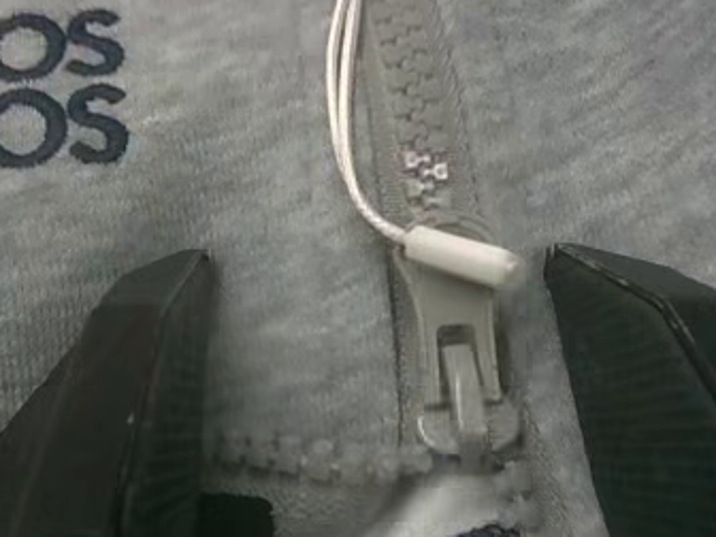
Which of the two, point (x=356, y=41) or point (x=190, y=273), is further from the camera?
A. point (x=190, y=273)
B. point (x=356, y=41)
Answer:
B. point (x=356, y=41)
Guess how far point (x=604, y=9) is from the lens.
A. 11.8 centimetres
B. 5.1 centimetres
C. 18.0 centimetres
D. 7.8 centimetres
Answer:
A. 11.8 centimetres
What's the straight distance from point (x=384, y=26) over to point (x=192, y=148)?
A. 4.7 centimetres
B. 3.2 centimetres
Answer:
B. 3.2 centimetres
